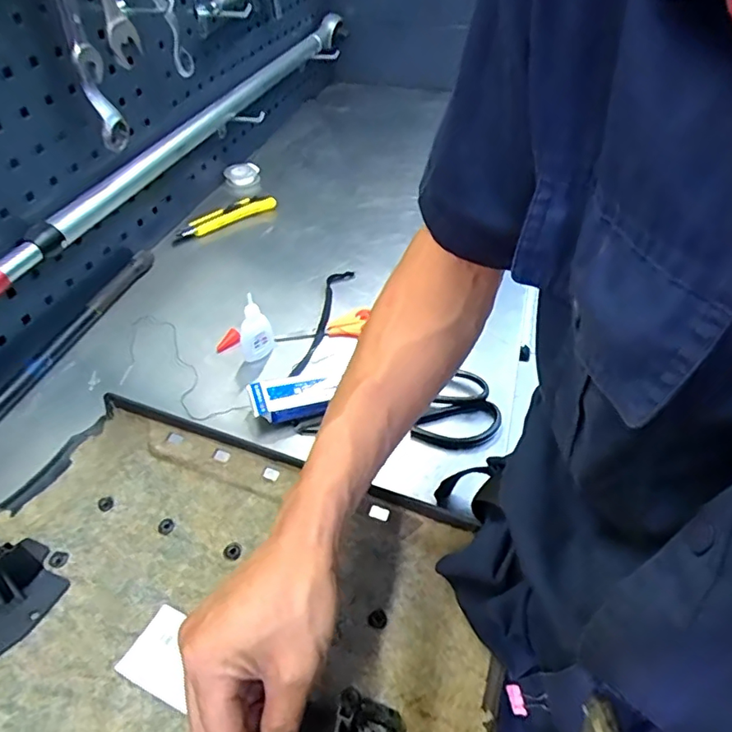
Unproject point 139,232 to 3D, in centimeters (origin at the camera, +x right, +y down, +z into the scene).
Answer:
(-31.5, -18.6, 74.7)

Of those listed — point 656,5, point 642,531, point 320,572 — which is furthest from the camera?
point 320,572

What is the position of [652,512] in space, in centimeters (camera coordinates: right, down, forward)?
(13.9, 7.1, 26.2)

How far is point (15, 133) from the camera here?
0.497 meters

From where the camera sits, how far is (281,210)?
88.2 cm

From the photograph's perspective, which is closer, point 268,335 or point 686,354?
point 686,354

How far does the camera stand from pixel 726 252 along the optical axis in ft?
0.578

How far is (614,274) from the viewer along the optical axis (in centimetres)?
22.2

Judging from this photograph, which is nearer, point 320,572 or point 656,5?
point 656,5

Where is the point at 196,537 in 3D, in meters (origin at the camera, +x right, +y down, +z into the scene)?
(-0.134, 0.136, 0.426)

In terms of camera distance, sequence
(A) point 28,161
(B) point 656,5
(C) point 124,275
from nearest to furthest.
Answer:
1. (B) point 656,5
2. (A) point 28,161
3. (C) point 124,275

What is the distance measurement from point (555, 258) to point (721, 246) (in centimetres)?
10.4

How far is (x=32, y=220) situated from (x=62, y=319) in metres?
0.114

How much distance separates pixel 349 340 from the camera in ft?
2.111

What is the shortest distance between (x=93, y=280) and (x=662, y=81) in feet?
2.249

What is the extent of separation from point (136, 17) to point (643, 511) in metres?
0.699

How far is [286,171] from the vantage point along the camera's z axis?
998 mm

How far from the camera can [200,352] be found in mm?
633

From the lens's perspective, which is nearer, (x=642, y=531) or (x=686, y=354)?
(x=686, y=354)

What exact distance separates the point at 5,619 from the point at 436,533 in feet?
1.026

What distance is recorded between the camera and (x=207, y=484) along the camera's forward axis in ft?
1.479

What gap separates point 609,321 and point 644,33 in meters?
0.104

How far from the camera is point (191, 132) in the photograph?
793 millimetres
